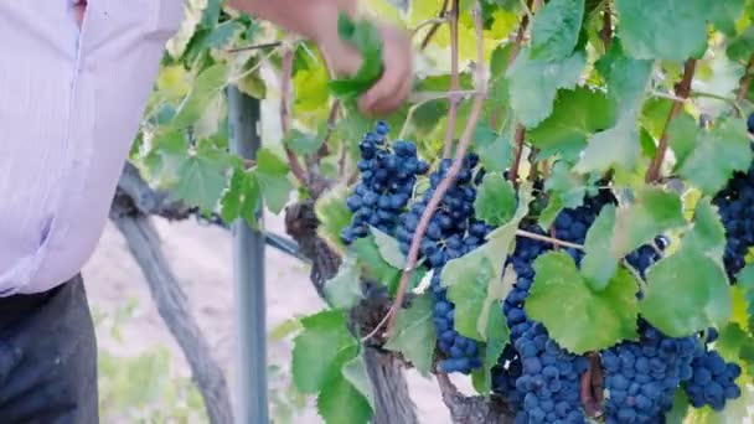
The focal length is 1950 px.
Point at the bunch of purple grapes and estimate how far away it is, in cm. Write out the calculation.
Location: (382, 184)
Opposite edges: (350, 243), (399, 140)
Size in pixels = sqrt((399 - 350)^2 + (243 - 140)^2) = 114 px
Real size ≈ 11.7 cm
Distance from the camera = focal length * real size / size in pixels = 1950 * 11.7 / 114 = 200.1 cm
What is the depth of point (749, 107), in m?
1.776
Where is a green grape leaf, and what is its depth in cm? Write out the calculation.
Location: (483, 274)
Opposite edges: (458, 330), (526, 182)
Size in pixels = sqrt((526 - 458)^2 + (330 - 182)^2) = 163 px
Real size ≈ 15.3 cm
Distance from the camera = focal length * real size / size in pixels = 1950 * 15.3 / 163 = 183.0 cm
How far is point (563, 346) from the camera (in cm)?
177.8
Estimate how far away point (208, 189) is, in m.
2.871
